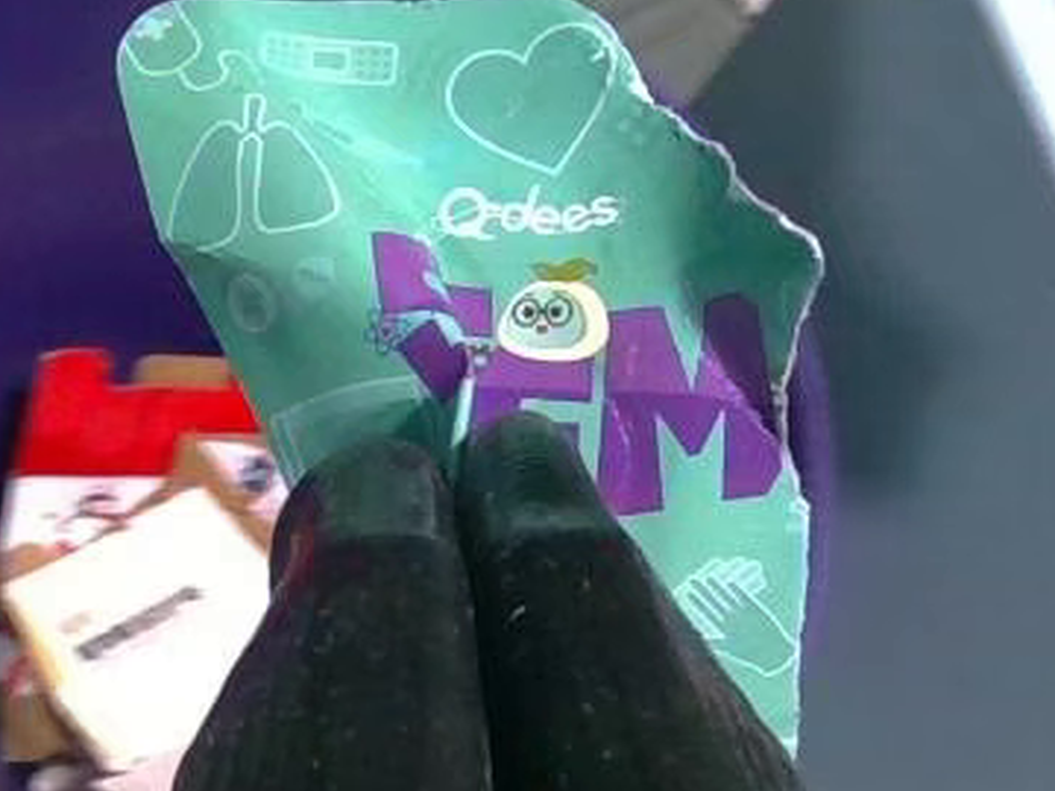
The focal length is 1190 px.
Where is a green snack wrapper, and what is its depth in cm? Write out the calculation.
Pixel: (435, 218)
Edges: (116, 69), (784, 430)
Apparent size = √((784 − 116)² + (430 − 69)²) = 759 px
Real size ≈ 8.0 cm
Distance = focal length × real size ÷ apparent size = 1190 × 8.0 ÷ 759 = 12.5 cm
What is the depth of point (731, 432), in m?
0.13
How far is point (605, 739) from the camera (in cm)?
6.1
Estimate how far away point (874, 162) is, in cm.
33.3
